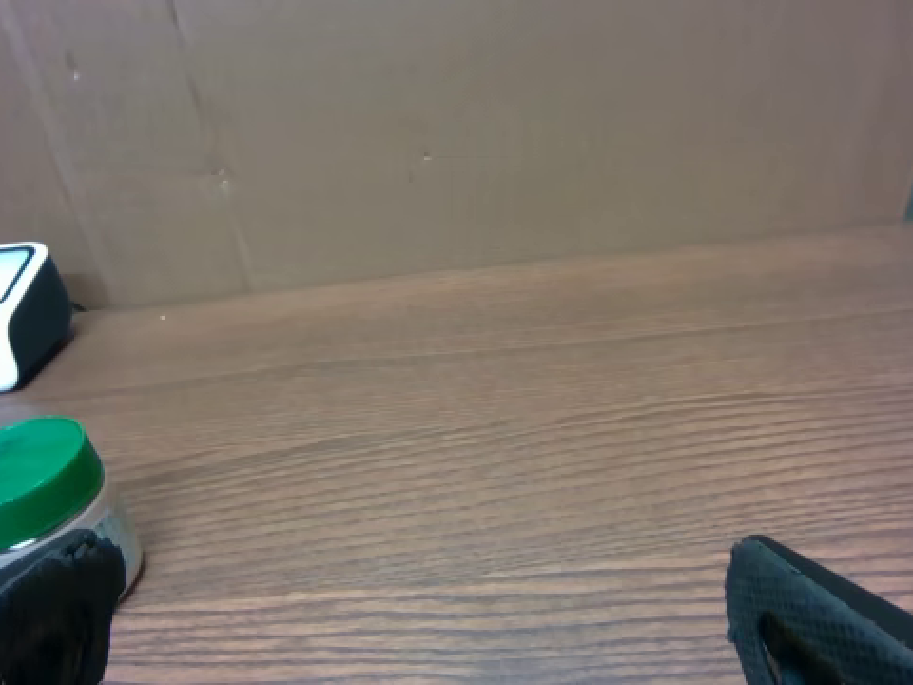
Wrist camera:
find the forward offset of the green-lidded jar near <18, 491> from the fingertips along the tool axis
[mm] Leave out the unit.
135

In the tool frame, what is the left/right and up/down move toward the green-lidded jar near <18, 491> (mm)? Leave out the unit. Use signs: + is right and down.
(-176, 94)

